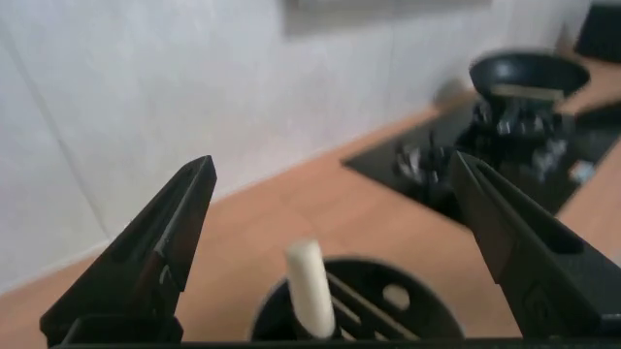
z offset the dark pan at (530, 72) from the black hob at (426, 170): 0.157 m
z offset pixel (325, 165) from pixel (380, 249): 0.266 m
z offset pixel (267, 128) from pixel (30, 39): 0.319 m
